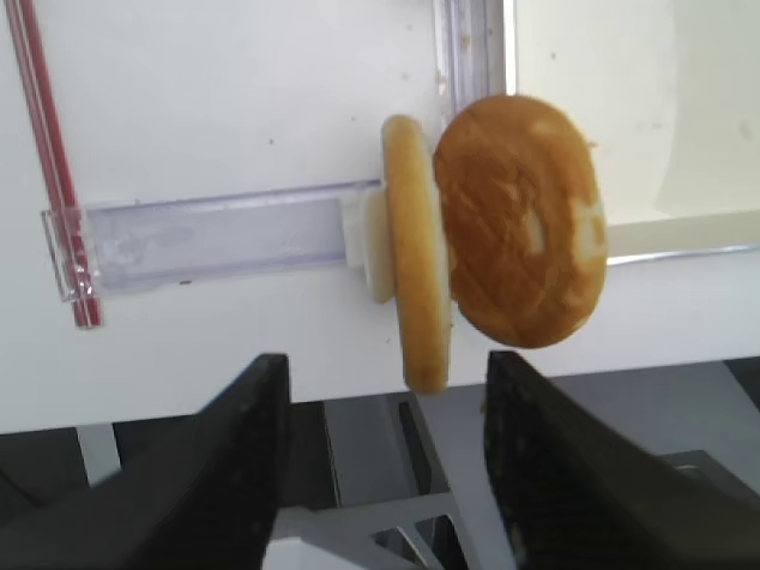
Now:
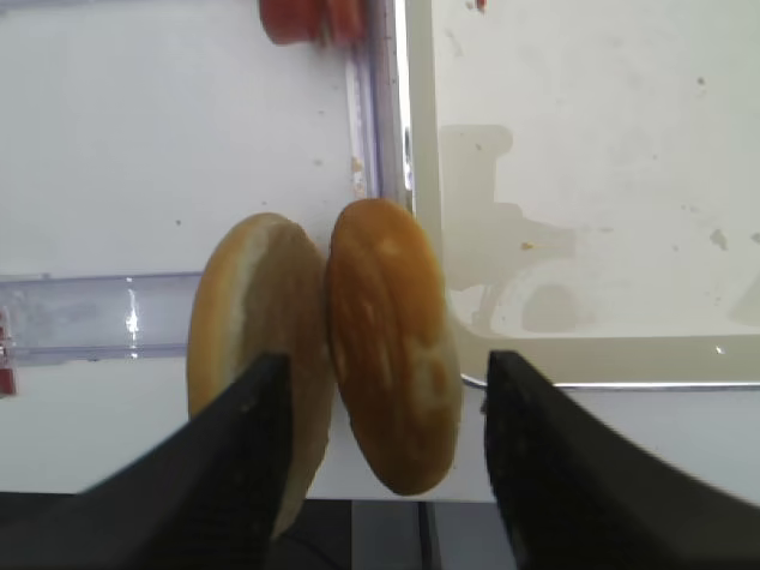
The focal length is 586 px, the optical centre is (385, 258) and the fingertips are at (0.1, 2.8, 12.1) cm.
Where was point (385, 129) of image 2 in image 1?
[473, 39]
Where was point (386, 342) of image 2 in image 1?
[538, 212]
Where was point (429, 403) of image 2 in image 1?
[592, 252]
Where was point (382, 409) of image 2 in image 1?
[523, 276]
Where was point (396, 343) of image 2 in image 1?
[554, 208]
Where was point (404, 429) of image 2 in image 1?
[558, 281]
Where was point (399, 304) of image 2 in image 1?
[562, 171]
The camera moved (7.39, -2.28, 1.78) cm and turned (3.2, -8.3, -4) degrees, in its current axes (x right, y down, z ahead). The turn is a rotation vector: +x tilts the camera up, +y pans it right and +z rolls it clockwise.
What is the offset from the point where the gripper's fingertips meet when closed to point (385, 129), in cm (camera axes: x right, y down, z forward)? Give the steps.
In image 1: (473, 39)
Lens distortion: small
Corrected for the turn = (473, 39) rotated by (-3.2, 8.3, 4) degrees = (574, 78)
Disparity in x = 574 − 385 = 189 px
Pixels from centre = 574 − 385 = 189 px
Depth = (focal length × move right − pixels from centre × move ahead) / disparity = (586 × 7.39 − 189 × 1.78) / 189 = (4330.54 − 336.42) / 189 = 3994.12 / 189 = 21.1 cm
Right of the camera = (x − centre x) × depth / focal length = (385 − 385) × 21.1 / 586 = 0.0 cm
Down from the camera = (y − centre y) × depth / focal length = (129 − 258) × 21.1 / 586 = -4.6 cm
Offset = (right, down, depth) − fingertips = (0.0, -4.6, 21.1) − (0.1, 2.8, 12.1) = (-0.1, -7.4, 9.0) cm
Between the fingers? no
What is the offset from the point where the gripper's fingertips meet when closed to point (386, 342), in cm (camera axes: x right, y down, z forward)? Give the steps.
In image 1: (538, 212)
Lens distortion: small
Corrected for the turn = (538, 212) rotated by (-3.2, 8.3, 4) degrees = (634, 258)
Disparity in x = 634 − 386 = 248 px
Pixels from centre = 634 − 385 = 249 px
Depth = (focal length × move right − pixels from centre × move ahead) / disparity = (586 × 7.39 − 249 × 1.78) / 248 = (4330.54 − 443.22) / 248 = 3887.32 / 248 = 15.7 cm
Right of the camera = (x − centre x) × depth / focal length = (386 − 385) × 15.7 / 586 = 0.0 cm
Down from the camera = (y − centre y) × depth / focal length = (342 − 258) × 15.7 / 586 = 2.3 cm
Offset = (right, down, depth) − fingertips = (0.0, 2.3, 15.7) − (0.1, 2.8, 12.1) = (-0.1, -0.5, 3.6) cm
Between the fingers? no
